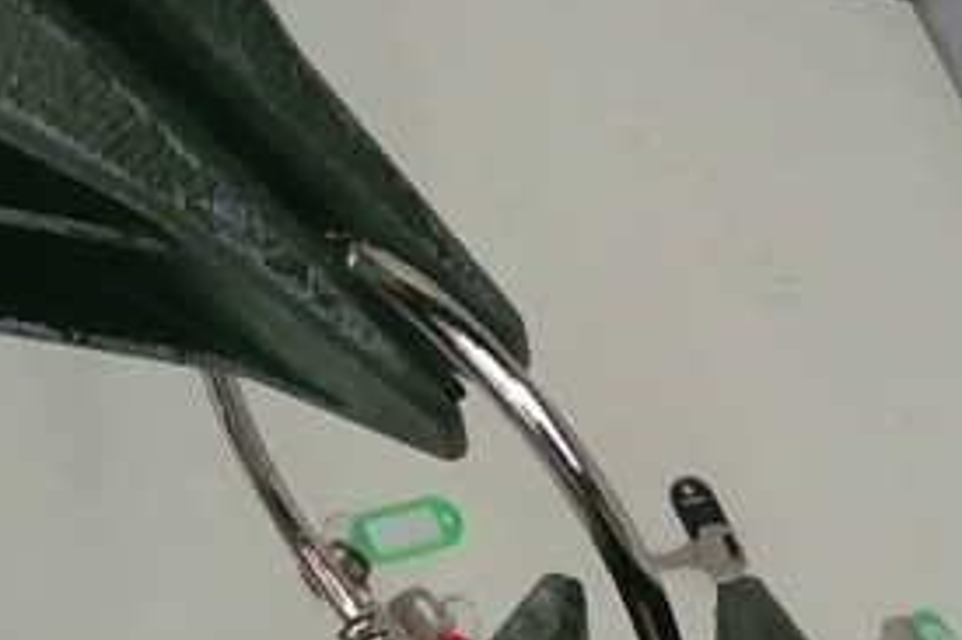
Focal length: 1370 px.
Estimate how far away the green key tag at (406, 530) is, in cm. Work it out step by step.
Physical size ≈ 4.5 cm
Opposite edges: (350, 545), (458, 517)
Size in the image = √((458 − 350)² + (545 − 517)²) = 112 px
Depth = focal length × physical size / size in the image = 1370 × 4.5 / 112 = 55.0 cm
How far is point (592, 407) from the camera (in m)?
0.616
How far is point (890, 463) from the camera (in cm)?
69.5
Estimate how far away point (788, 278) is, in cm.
73.4
